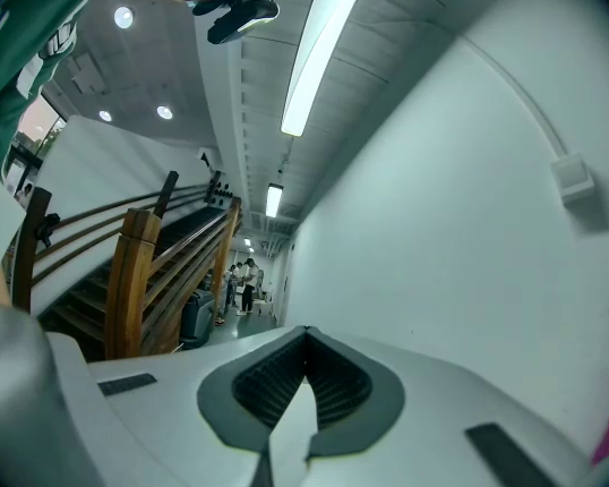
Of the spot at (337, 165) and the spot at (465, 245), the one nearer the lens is the spot at (465, 245).
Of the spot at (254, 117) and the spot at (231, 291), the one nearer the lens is the spot at (254, 117).
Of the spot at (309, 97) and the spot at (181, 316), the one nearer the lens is the spot at (309, 97).
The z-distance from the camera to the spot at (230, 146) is 5.4 feet.
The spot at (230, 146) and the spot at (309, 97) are 3.7 feet apart.
